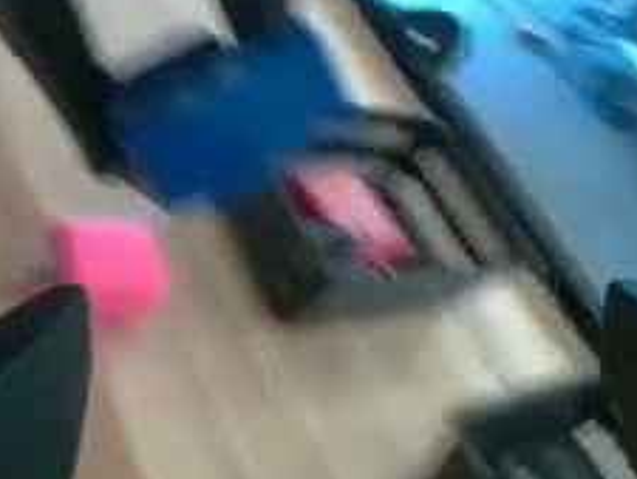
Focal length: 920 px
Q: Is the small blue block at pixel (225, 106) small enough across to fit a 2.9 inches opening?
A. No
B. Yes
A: B
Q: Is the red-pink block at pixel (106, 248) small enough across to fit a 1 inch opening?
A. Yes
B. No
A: B
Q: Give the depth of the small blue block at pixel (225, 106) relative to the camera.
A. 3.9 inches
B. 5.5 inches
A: B
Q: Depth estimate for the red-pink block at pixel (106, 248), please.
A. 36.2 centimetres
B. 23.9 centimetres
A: A
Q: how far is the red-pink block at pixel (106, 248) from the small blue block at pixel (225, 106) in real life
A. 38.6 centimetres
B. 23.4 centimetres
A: B
